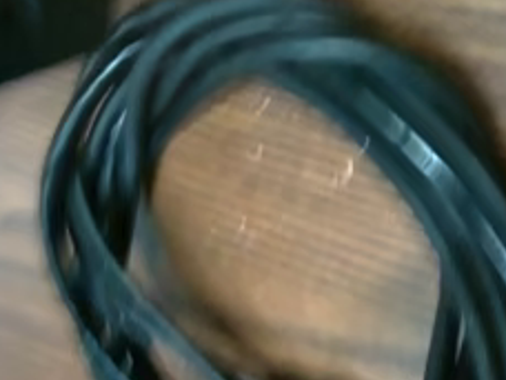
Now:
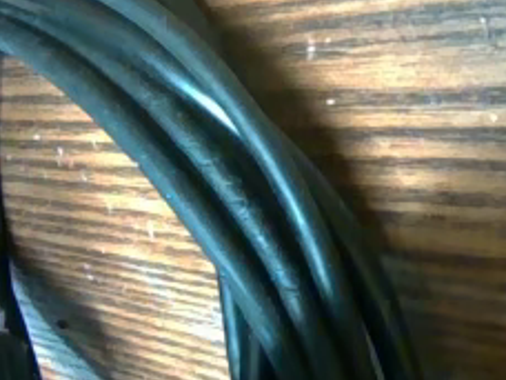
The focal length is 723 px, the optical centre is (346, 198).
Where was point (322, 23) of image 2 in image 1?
out of view
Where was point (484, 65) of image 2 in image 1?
out of view
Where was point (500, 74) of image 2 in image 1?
out of view
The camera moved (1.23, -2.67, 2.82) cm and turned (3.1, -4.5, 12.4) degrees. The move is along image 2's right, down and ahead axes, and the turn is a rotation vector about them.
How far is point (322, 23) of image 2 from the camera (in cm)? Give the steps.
Same point in image 1: out of view, so can't triangulate
Depth: about 8.2 cm
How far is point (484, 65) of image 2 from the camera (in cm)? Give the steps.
Same point in image 1: out of view, so can't triangulate
Depth: about 7.3 cm
